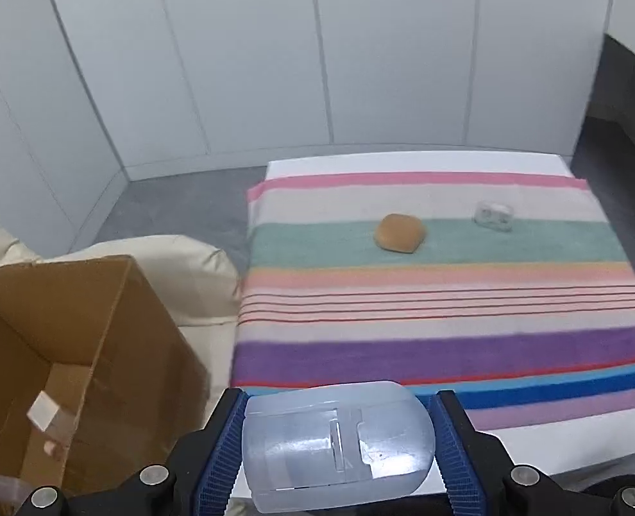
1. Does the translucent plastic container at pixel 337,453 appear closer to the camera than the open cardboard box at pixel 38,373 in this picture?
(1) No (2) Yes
2
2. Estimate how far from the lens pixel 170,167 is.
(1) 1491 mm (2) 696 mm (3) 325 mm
1
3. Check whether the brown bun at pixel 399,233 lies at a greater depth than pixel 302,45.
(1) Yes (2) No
2
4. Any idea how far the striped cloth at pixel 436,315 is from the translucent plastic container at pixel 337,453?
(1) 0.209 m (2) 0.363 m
2
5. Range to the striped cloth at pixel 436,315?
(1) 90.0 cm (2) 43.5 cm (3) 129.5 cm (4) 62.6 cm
2
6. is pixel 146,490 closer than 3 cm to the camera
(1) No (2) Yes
1
